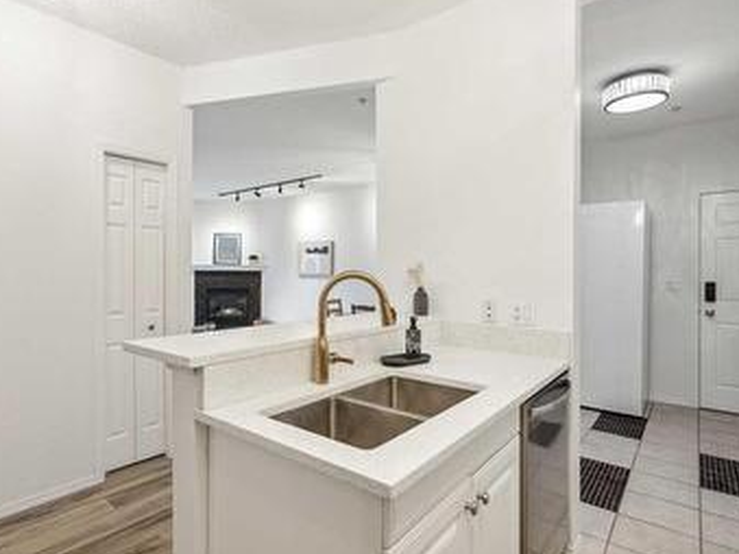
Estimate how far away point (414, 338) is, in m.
1.90
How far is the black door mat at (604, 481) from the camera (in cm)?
267.4
